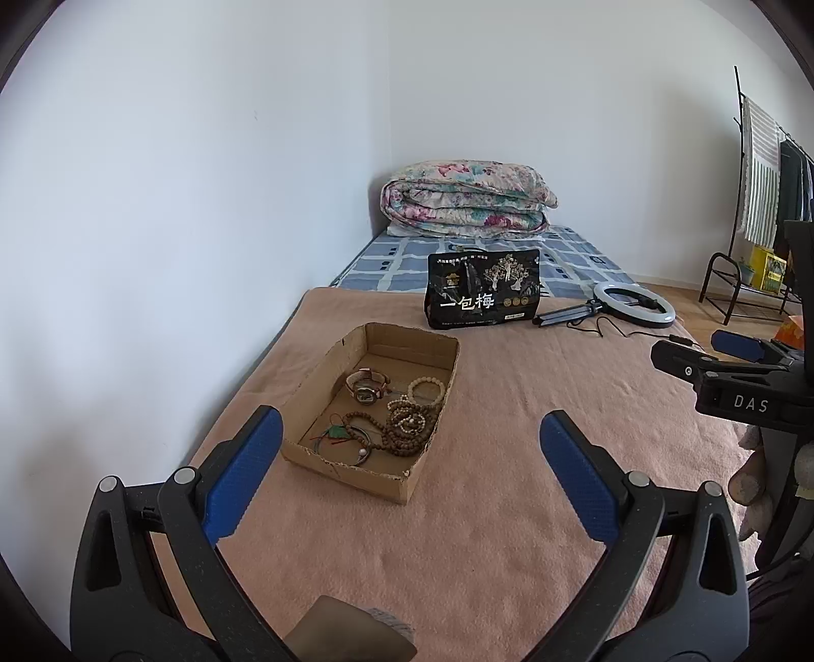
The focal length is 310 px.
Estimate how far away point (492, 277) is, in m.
0.593
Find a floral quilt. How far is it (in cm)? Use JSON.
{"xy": [431, 198], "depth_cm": 120.8}
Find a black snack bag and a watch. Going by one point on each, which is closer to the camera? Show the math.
Black snack bag: pixel (473, 288), depth ≈ 59.5 cm
Watch: pixel (366, 394), depth ≈ 42.1 cm
Compare the depths: 42.1 < 59.5
Answer: watch
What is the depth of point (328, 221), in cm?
83.3
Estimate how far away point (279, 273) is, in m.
0.603
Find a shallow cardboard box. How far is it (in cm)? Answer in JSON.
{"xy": [402, 352], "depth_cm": 51.3}
